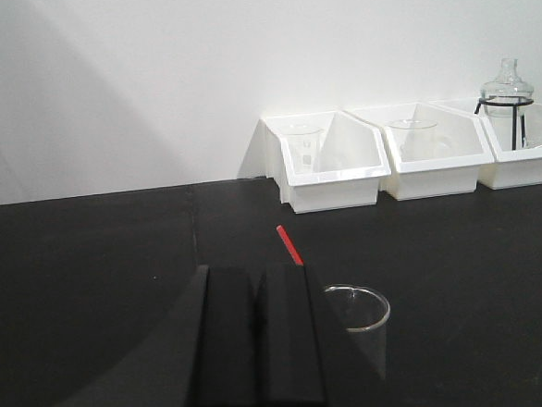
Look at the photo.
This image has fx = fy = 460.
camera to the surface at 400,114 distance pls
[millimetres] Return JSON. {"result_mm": 868}
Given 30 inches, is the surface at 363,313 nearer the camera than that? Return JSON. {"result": true}
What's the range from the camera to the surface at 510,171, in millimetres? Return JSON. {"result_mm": 715}
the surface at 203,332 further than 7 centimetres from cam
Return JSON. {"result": true}
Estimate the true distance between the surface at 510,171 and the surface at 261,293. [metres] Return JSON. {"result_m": 0.718}
